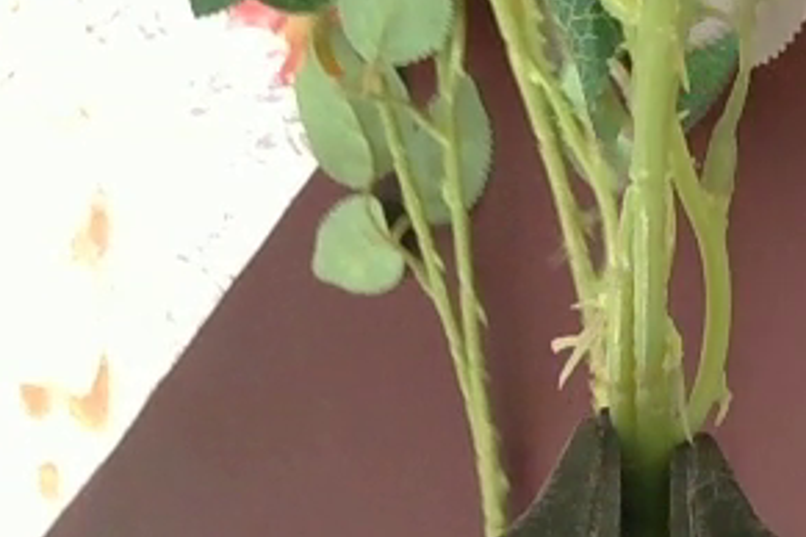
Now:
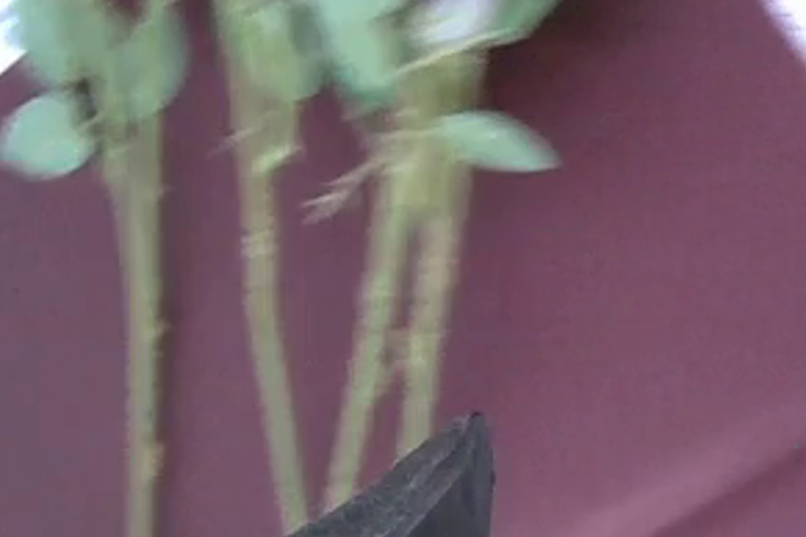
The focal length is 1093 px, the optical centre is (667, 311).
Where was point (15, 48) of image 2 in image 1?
[309, 158]
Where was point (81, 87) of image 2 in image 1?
[387, 181]
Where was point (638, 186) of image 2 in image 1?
out of view
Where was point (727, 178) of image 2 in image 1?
out of view
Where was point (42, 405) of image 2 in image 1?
out of view
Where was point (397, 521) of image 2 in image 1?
on the gripper
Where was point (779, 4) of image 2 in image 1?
out of view
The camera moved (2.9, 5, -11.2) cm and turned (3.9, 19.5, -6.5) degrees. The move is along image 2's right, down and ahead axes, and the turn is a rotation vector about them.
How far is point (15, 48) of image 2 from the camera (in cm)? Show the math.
Match in image 1: (309, 158)
Lens distortion: too large to triangulate
Estimated depth ≈ 40.6 cm
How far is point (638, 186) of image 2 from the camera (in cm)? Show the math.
Match in image 1: out of view, so can't triangulate
Estimated depth ≈ 34.9 cm
